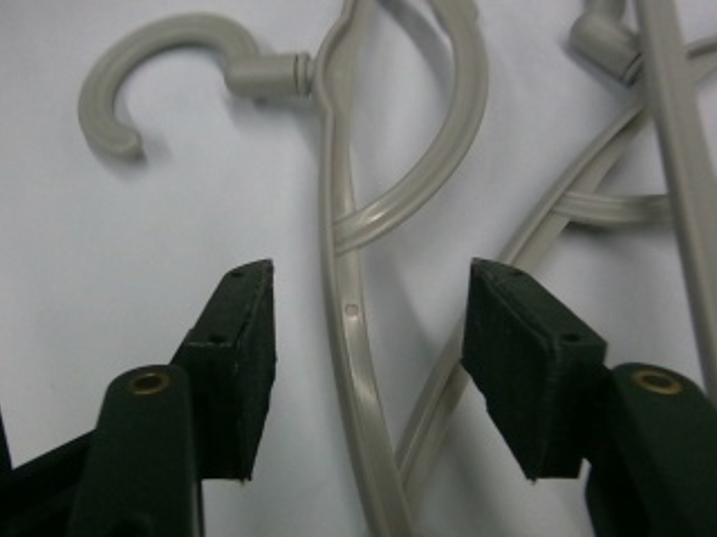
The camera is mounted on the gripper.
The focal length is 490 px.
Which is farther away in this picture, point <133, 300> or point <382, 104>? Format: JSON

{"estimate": "point <382, 104>"}

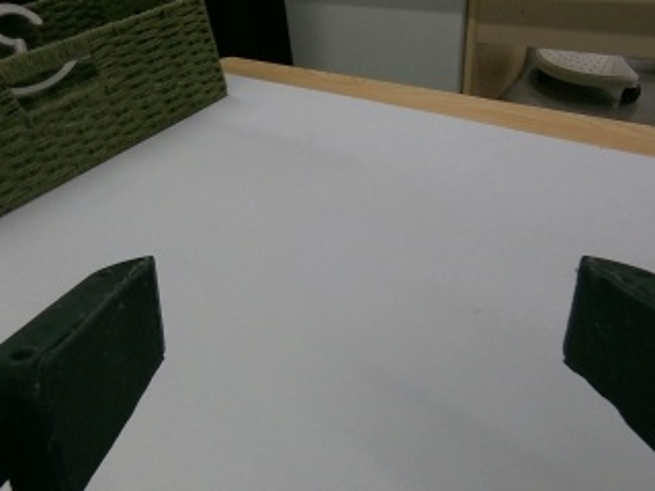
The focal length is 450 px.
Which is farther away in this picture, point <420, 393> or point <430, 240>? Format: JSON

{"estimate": "point <430, 240>"}

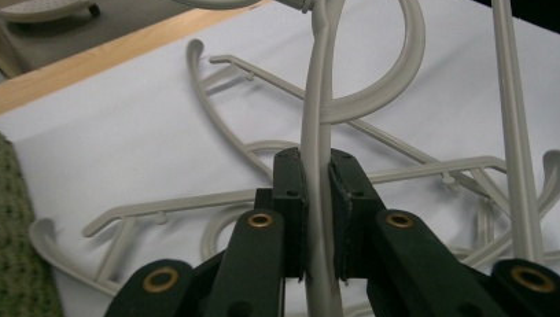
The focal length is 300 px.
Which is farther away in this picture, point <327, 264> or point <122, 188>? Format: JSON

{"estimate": "point <122, 188>"}

